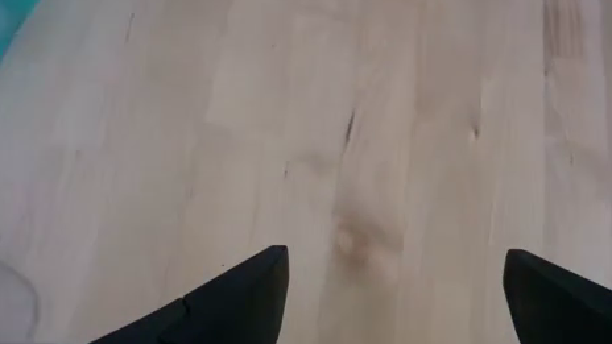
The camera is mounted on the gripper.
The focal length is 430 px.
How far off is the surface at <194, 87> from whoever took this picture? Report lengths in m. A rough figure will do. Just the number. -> 0.31
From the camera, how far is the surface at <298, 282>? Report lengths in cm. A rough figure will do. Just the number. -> 26
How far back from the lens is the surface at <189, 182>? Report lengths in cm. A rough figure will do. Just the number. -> 28
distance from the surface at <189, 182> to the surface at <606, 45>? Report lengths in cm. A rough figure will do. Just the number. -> 32
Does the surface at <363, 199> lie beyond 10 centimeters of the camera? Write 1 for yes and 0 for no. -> 1
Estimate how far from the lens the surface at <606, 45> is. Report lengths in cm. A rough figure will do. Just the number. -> 31
